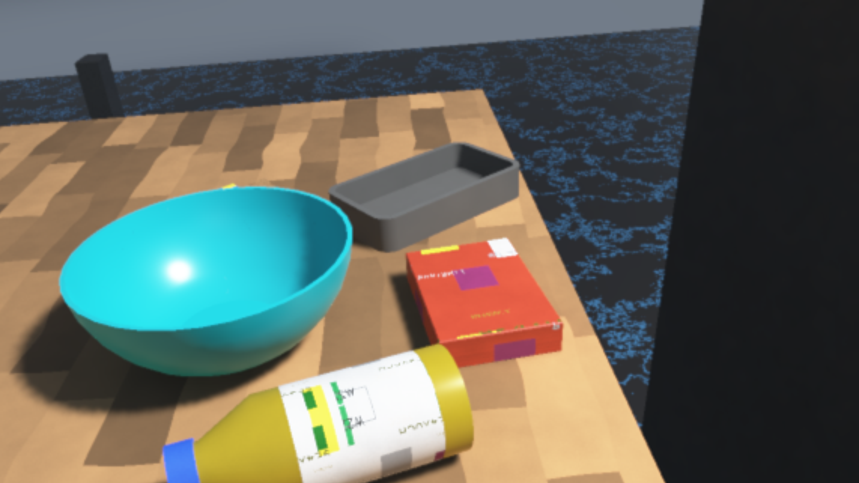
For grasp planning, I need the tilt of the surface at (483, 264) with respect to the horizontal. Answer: around 0 degrees
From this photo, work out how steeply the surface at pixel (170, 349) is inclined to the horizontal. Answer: around 73 degrees
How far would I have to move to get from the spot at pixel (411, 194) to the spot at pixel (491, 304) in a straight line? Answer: around 21.1 cm
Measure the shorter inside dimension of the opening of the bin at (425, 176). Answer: around 7.5 cm
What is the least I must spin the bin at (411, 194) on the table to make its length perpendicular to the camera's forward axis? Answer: around 40 degrees
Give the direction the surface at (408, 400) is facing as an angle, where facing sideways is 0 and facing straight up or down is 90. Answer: around 51 degrees
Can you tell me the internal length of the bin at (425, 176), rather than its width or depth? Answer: around 14.4 cm
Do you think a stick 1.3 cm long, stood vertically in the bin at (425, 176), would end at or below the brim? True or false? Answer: true
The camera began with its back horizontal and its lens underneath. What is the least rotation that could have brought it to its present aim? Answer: around 61 degrees
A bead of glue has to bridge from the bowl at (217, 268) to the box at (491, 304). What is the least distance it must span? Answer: around 5.0 cm
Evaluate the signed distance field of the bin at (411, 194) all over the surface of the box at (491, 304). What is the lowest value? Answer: around 4.2 cm
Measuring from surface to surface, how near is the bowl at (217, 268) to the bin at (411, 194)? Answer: around 6.0 cm
